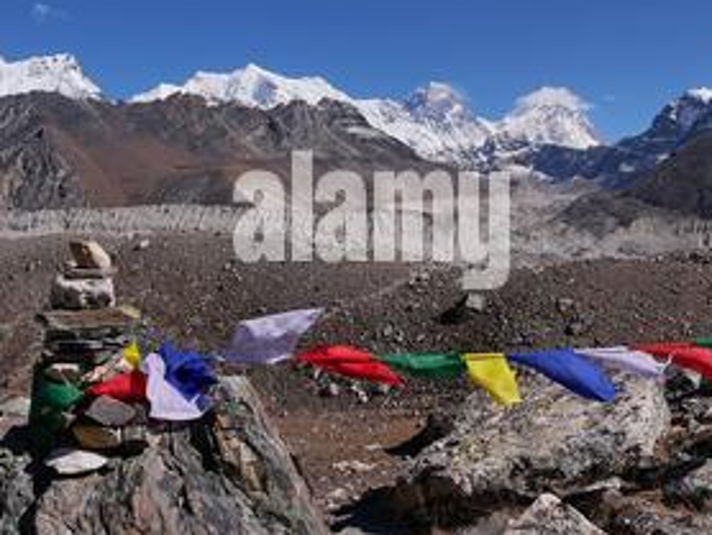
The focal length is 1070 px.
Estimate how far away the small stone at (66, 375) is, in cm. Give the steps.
Edges: (45, 369), (82, 375)
Actual span: about 32.2 cm
Apparent span = sqrt((82 - 45)^2 + (375 - 369)^2) = 37 px
Depth = focal length * actual span / apparent span = 1070 * 32.2 / 37 = 931.2 cm
